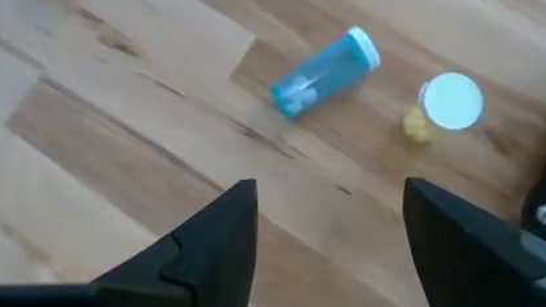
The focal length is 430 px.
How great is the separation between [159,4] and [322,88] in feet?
0.39

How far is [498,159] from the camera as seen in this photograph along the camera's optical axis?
0.24m

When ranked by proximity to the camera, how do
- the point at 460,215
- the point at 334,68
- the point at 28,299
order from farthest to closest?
the point at 334,68 > the point at 460,215 > the point at 28,299

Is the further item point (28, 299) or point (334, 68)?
point (334, 68)

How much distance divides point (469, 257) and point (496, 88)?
203 mm

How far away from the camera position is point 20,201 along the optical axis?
0.855 feet

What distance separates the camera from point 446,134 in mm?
241

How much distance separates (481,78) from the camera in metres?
0.24

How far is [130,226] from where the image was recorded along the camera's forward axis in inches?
9.97

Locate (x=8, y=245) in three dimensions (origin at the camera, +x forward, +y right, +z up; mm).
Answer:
(259, -153, -53)

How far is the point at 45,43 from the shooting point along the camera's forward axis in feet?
0.89

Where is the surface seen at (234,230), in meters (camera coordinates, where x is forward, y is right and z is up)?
(0.080, -0.007, -0.014)

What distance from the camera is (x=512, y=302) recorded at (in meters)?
0.06

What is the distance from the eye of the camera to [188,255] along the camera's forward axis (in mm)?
69

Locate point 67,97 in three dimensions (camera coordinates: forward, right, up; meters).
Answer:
(0.265, -0.125, 0.035)

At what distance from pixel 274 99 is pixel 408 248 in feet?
0.38

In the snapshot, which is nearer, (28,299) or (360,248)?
(28,299)

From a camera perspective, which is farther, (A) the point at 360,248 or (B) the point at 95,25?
(B) the point at 95,25

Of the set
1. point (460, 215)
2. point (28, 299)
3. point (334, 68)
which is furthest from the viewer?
point (334, 68)

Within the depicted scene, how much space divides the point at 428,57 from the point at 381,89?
0.04 metres

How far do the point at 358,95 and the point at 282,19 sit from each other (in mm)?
67

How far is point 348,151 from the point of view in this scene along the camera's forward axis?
24.6 cm

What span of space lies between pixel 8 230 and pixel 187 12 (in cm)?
16.7
